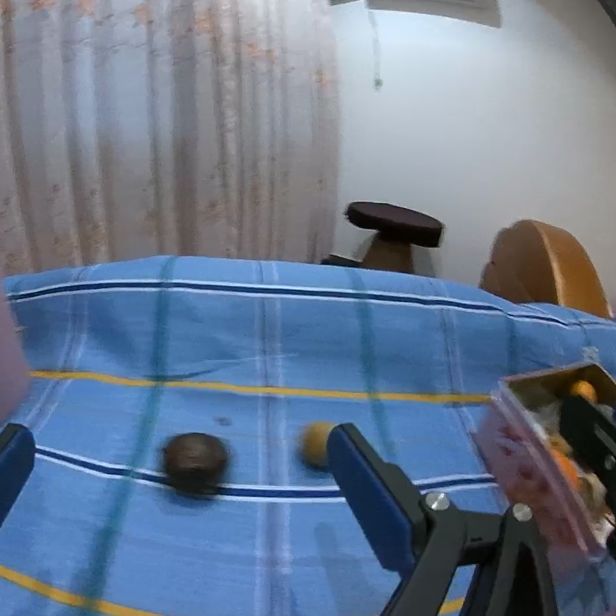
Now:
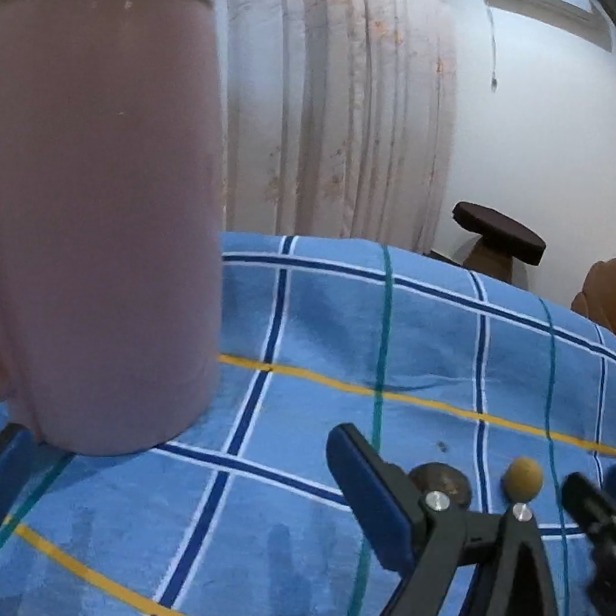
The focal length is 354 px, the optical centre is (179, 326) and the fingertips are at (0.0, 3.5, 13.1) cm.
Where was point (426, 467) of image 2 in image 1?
[175, 437]
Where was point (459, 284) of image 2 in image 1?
[245, 275]
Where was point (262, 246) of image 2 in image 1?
[63, 278]
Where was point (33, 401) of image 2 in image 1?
out of view
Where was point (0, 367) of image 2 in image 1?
out of view
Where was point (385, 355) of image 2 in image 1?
[161, 350]
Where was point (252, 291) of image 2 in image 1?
[55, 316]
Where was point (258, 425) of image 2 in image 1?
[50, 419]
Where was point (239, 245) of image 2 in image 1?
[46, 281]
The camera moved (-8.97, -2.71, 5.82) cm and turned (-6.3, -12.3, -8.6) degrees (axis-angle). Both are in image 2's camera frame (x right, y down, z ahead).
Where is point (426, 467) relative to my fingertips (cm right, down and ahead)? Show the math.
Same point in image 1: (175, 437)
Lens distortion: too large to triangulate
Depth ≈ 13.1 cm
Right of the camera ≈ 12.1 cm
Down from the camera ≈ 6.9 cm
From the fingertips = (right, down, depth) - fingertips = (12.1, 6.9, 13.1) - (0.0, 3.5, 13.1) = (12.1, 3.4, 0.0) cm
Between the fingers? no
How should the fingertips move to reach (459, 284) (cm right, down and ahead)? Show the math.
Same point in image 1: (245, 275)
Lens distortion: too large to triangulate
Depth ≈ 19.6 cm
Right of the camera ≈ 20.4 cm
Down from the camera ≈ -3.0 cm
From the fingertips = (right, down, depth) - fingertips = (20.4, -3.0, 19.6) - (0.0, 3.5, 13.1) = (20.4, -6.5, 6.5) cm
Between the fingers? no
